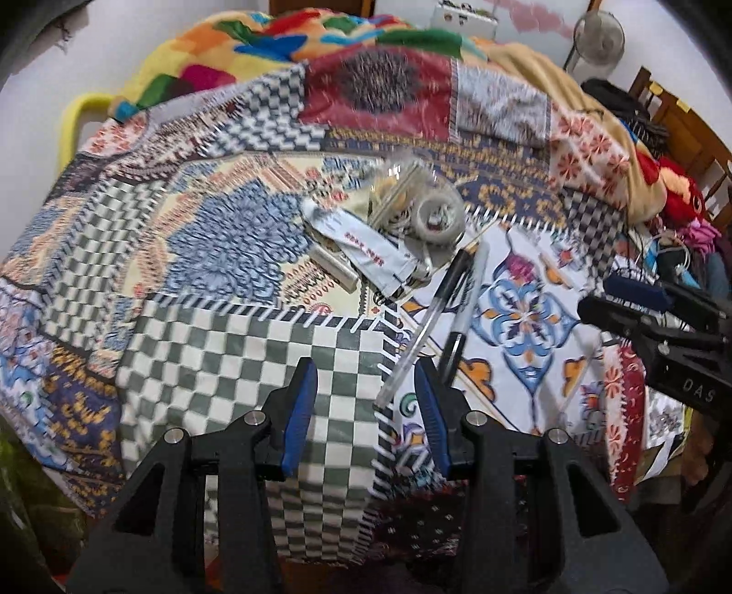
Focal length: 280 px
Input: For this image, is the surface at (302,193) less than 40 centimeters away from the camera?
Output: yes
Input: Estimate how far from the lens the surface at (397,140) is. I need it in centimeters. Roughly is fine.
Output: Roughly 28 centimeters.
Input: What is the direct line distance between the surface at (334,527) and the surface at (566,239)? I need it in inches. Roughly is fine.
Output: About 13 inches apart.
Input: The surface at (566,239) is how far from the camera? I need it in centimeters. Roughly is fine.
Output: About 24 centimeters.
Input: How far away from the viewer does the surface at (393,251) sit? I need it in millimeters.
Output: About 184 millimeters.
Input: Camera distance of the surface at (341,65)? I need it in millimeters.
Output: About 296 millimeters from the camera.
